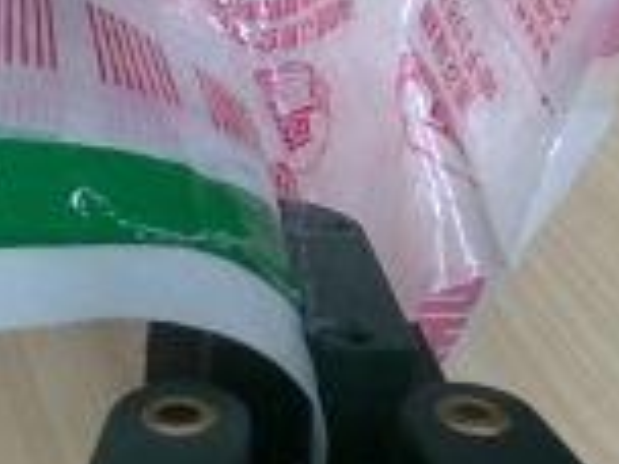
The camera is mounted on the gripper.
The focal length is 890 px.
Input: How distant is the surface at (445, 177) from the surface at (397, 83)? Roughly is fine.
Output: Around 0.02 metres.
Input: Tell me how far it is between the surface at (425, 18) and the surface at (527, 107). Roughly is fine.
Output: Somewhere around 0.03 metres.
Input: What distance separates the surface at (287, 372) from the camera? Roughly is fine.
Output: It's roughly 0.08 metres from the lens.
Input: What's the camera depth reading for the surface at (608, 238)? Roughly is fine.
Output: Somewhere near 0.34 metres.
